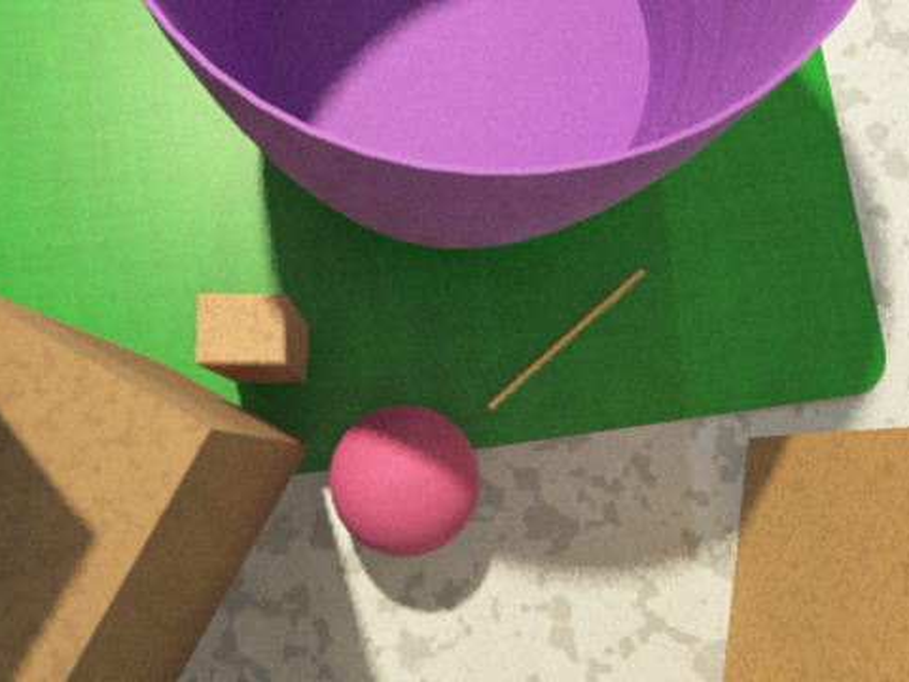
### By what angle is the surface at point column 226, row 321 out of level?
0 degrees

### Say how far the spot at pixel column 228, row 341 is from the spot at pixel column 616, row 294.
131 mm

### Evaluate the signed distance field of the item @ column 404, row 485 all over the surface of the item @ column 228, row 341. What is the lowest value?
23 mm

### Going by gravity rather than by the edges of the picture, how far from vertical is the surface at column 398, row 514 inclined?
66 degrees

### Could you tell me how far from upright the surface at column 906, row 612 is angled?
0 degrees

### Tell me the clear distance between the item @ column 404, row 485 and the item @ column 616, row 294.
19 mm

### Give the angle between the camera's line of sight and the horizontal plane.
82 degrees

